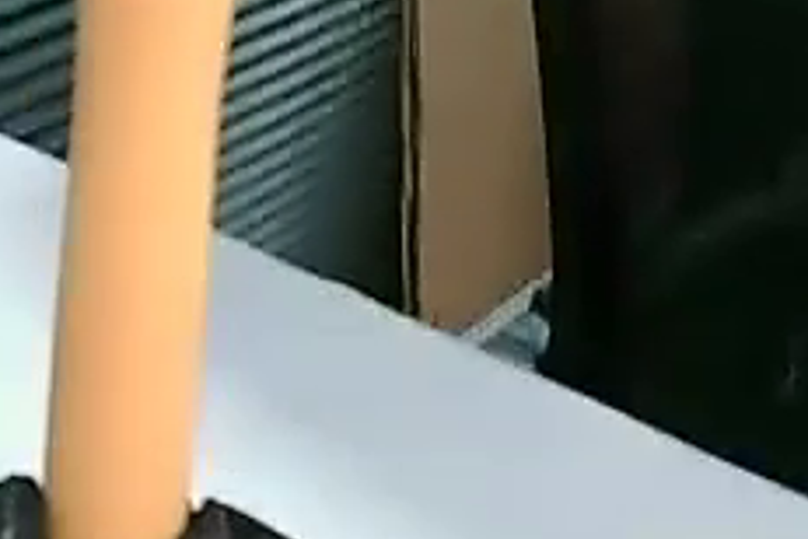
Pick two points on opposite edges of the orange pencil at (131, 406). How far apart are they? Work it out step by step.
Actual span ~ 1.2 cm
Endpoints: (53, 401), (193, 410)
Span in pixels = sqrt((193 - 53)**2 + (410 - 401)**2) = 140 px
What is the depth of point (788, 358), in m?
0.626
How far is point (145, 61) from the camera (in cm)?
12.5
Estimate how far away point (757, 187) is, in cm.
59.3
